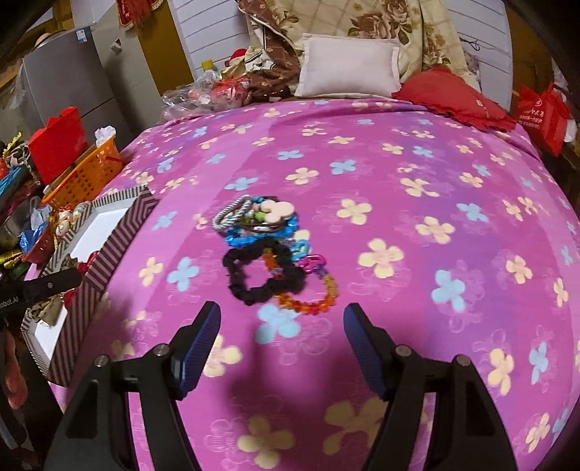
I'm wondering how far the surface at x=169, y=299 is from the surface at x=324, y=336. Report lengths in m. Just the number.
0.151
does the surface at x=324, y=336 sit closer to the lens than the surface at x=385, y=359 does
No.
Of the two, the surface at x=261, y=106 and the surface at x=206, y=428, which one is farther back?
surface at x=261, y=106
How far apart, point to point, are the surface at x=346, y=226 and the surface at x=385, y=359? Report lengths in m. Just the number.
0.157
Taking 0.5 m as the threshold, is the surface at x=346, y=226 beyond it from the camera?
No.
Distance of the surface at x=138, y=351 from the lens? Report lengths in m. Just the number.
0.164
